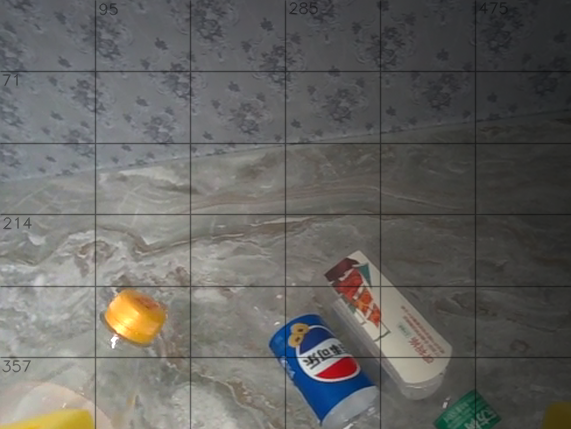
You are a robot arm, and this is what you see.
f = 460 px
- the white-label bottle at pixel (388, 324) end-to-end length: 0.122 m
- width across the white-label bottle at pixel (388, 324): 0.047 m
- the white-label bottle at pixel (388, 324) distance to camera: 0.344 m
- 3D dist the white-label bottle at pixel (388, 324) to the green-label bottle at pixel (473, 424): 0.090 m
